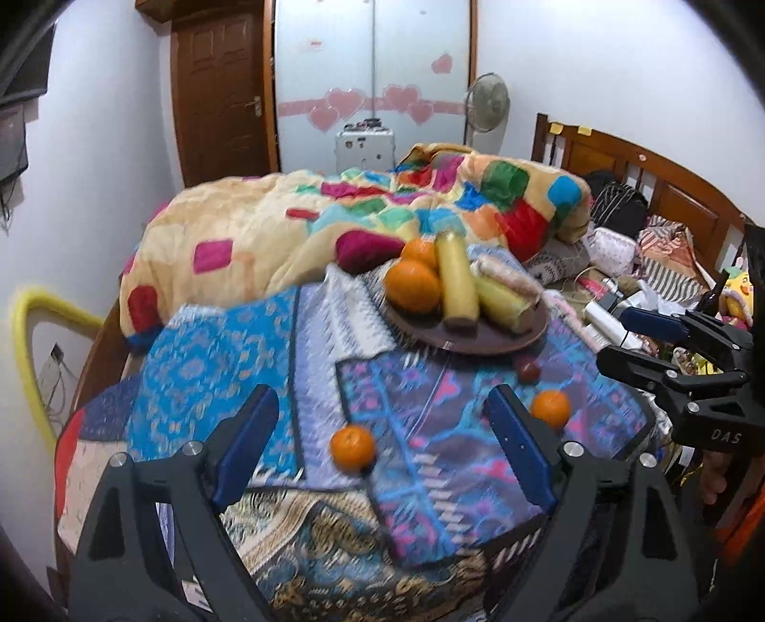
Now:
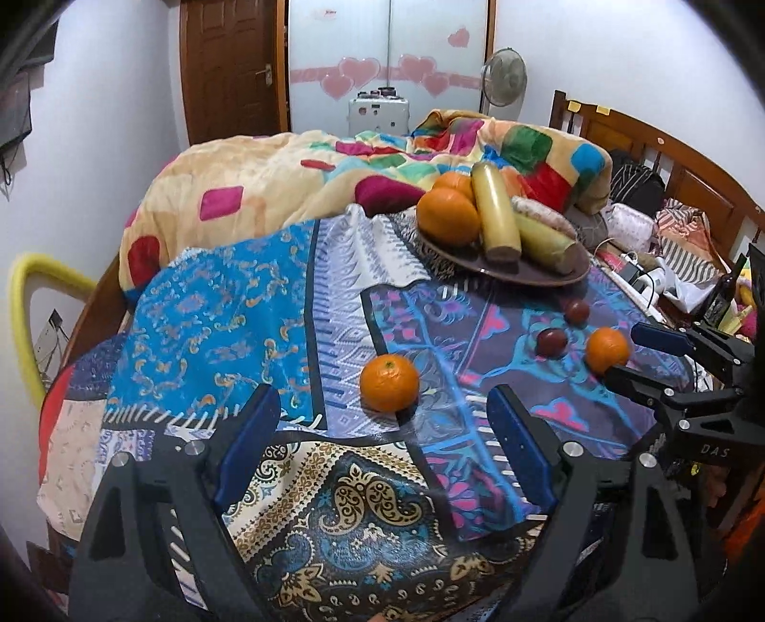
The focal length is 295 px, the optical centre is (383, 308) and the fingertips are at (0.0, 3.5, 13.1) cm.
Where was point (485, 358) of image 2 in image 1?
[434, 423]
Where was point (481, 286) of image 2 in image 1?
[440, 352]
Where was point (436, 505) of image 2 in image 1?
[385, 539]
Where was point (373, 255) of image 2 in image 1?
[346, 326]
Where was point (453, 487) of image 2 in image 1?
[397, 527]
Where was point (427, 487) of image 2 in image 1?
[378, 525]
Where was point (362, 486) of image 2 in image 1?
[331, 525]
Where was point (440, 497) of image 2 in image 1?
[387, 534]
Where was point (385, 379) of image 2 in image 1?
[347, 446]
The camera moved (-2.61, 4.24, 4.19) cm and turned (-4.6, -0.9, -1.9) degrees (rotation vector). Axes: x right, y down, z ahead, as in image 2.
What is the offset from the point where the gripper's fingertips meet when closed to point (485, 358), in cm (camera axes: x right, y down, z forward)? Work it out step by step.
Match in image 1: (434, 423)
Lens distortion: small
With the camera's turn undone = (434, 423) rotated by (4.6, 0.9, 1.9) degrees = (434, 398)
Shift in x = 434 - 485 = -51 px
Pixels from centre = 434 - 383 = 51 px
Depth = (focal length * move right - pixels from centre * move ahead) / shift = (295 * (-2.61) - 51 * 4.19) / (-51) = (-769.95 - 213.69) / (-51) = -983.64 / (-51) = 19.3 cm
Right of the camera: about 7.0 cm
Down from the camera: about 3.4 cm
From the fingertips = (right, down, depth) - fingertips = (7.0, 3.4, 19.3) - (0.0, 3.5, 13.1) = (7.0, -0.1, 6.2) cm
Between the fingers? no
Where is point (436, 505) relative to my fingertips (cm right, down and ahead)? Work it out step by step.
Match in image 1: (385, 539)
Lens distortion: too large to triangulate
Estimated depth: about 11.1 cm
Right of the camera: about 2.4 cm
Down from the camera: about 9.0 cm
From the fingertips = (right, down, depth) - fingertips = (2.4, 9.0, 11.1) - (0.0, 3.5, 13.1) = (2.4, 5.5, -2.0) cm
Between the fingers? no
